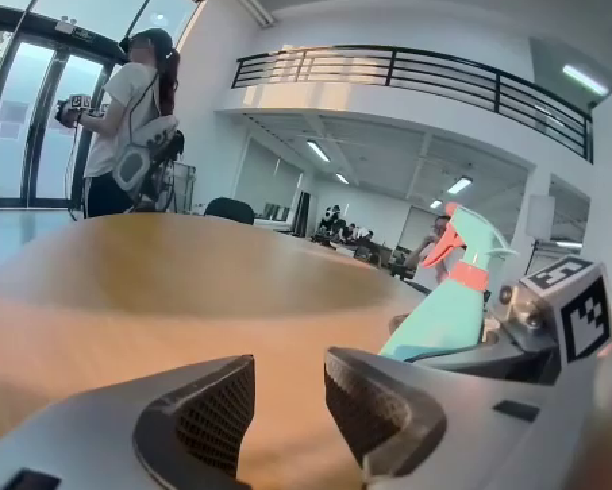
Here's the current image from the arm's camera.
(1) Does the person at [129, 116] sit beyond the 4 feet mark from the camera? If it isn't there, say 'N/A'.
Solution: no
